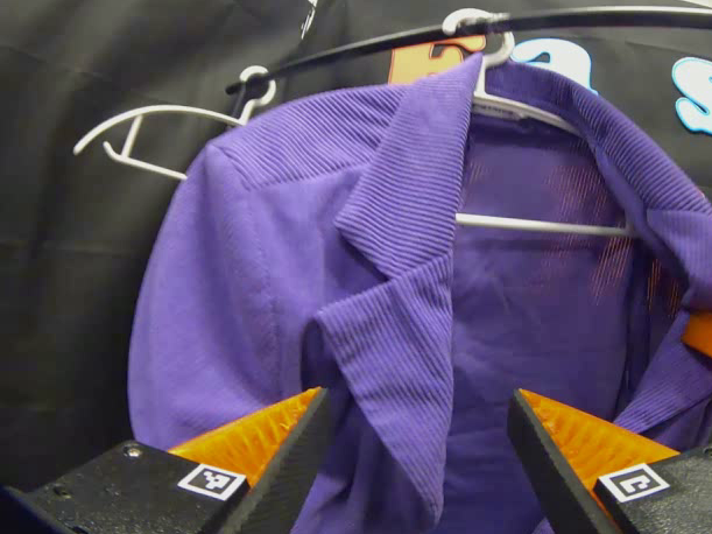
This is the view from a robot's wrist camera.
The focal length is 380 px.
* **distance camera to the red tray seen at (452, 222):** no red tray visible
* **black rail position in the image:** (674, 20)
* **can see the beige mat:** no
